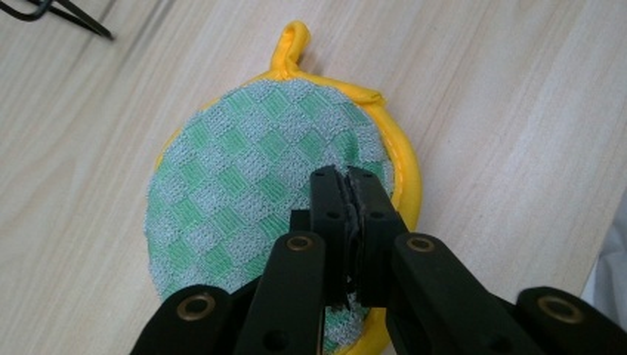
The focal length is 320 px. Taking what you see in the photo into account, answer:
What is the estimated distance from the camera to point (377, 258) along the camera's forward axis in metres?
0.080

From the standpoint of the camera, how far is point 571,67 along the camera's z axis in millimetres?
138

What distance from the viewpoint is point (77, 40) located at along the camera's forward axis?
0.604ft

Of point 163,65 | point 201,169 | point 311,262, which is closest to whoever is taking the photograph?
point 311,262

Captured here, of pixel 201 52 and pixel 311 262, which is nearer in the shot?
pixel 311 262

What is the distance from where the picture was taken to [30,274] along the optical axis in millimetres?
163

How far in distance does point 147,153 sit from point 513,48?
18.2cm

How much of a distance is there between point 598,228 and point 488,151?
5.0 centimetres

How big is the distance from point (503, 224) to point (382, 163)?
5.9cm

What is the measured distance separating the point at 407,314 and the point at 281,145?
2.80 inches

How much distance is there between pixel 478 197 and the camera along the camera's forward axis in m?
0.135

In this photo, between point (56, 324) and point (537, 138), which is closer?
point (537, 138)

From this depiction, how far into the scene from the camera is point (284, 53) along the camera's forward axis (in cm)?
14.7

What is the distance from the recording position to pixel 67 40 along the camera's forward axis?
185mm

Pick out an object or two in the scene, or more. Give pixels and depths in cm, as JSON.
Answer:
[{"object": "round pot holder", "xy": [244, 193], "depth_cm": 11.6}]

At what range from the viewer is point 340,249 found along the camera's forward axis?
0.082 meters

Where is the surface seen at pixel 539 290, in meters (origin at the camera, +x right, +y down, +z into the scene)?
(0.042, 0.021, 0.060)

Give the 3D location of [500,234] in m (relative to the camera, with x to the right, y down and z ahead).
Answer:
(0.077, 0.023, 0.131)
